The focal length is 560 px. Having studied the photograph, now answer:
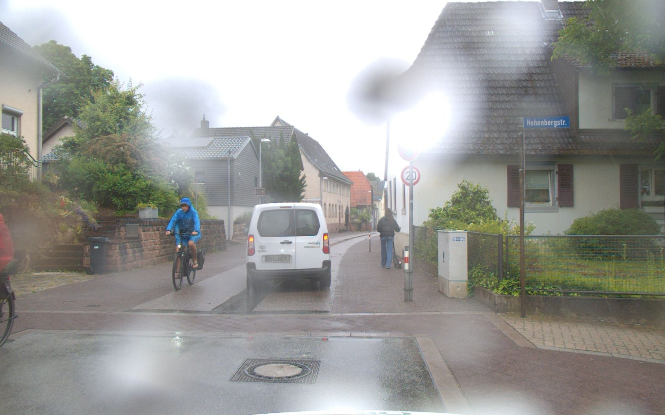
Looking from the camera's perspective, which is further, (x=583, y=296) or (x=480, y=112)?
(x=480, y=112)

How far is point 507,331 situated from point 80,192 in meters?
18.2

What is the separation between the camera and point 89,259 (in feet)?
49.4

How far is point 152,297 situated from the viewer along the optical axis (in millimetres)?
10013

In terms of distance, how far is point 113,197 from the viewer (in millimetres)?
20331

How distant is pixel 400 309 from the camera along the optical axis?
8.18 meters

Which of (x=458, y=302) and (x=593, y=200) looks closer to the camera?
(x=458, y=302)

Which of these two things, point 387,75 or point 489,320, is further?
point 387,75

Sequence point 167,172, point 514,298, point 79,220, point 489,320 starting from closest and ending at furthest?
point 489,320, point 514,298, point 79,220, point 167,172

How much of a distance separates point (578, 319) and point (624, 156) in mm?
11280

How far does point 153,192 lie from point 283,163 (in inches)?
923

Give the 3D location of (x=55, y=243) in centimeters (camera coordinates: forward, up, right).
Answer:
(1593, -108, -805)

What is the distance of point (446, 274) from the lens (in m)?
10.1

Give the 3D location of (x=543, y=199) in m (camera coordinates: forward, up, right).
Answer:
(17.45, 0.13, 6.43)

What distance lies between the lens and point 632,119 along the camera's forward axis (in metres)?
15.6

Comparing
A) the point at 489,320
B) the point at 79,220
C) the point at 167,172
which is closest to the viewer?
the point at 489,320

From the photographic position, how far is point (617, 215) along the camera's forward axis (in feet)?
48.1

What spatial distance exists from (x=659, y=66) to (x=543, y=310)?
518 inches

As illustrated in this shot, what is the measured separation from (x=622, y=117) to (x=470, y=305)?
12.5 metres

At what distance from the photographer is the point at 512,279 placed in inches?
326

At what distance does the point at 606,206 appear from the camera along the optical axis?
57.4ft

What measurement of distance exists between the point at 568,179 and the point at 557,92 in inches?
132

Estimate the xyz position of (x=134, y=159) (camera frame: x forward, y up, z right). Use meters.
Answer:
(21.04, 1.58, -7.64)
